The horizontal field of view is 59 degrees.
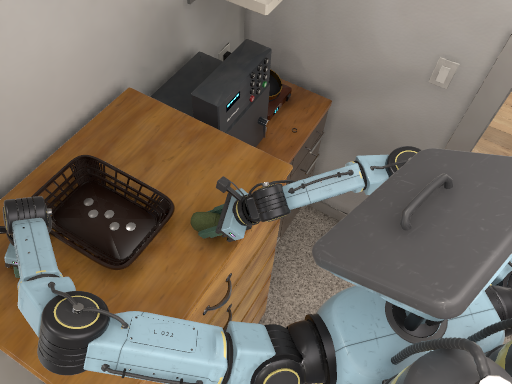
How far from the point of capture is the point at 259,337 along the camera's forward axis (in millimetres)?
736

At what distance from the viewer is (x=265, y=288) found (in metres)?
1.822

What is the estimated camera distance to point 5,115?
1.079m

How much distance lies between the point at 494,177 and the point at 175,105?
1124 mm

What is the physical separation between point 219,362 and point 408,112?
57.12 inches

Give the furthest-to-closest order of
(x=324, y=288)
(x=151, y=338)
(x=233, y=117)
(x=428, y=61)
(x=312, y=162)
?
(x=324, y=288) > (x=312, y=162) > (x=428, y=61) > (x=233, y=117) > (x=151, y=338)

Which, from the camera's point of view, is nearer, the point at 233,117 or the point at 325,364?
the point at 325,364

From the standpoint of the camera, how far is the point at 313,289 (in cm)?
236.0

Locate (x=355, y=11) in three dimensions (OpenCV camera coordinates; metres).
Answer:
(0.361, -0.655, 1.641)

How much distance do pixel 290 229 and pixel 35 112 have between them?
65.00 inches

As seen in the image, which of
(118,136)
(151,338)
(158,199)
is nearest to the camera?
(151,338)

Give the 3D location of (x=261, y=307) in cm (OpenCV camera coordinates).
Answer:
(2.4, 50.0, 196.0)

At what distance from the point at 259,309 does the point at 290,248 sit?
0.609 meters

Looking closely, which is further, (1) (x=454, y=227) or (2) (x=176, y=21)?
(2) (x=176, y=21)

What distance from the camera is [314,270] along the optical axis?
242.2 cm

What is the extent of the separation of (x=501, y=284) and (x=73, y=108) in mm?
1132

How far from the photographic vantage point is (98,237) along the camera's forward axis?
1088 mm

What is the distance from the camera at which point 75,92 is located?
1249 mm

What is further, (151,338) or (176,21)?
(176,21)

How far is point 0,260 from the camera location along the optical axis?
41.23 inches

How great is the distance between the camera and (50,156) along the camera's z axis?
1.229 metres

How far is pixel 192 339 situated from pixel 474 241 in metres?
0.436

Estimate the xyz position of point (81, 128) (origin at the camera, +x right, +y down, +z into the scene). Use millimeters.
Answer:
(-515, -188, 1337)
